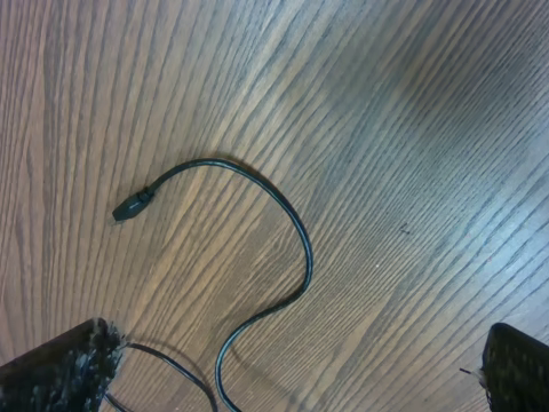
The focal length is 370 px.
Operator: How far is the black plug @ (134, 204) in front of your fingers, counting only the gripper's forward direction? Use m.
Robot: about 0.181 m
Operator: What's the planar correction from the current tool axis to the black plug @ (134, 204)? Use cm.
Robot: 13.0 cm left and 4.4 cm down
